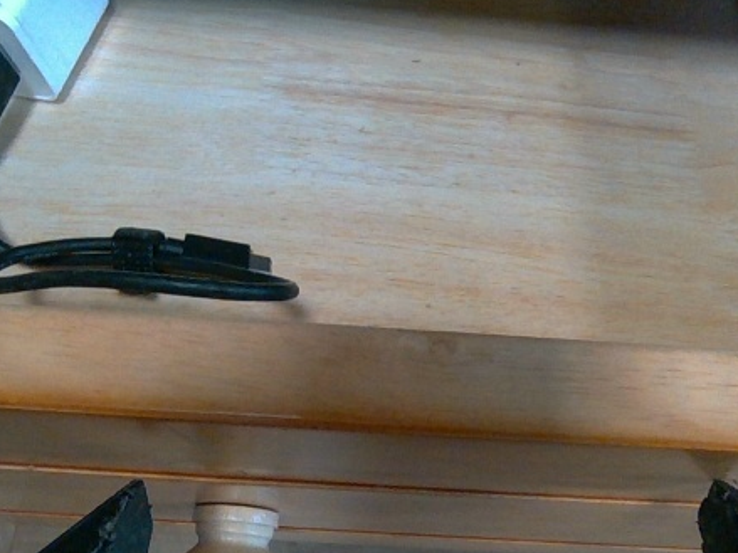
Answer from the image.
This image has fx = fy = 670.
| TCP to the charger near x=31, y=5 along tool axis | 15.2 cm |
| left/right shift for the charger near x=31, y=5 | left by 10.9 cm |
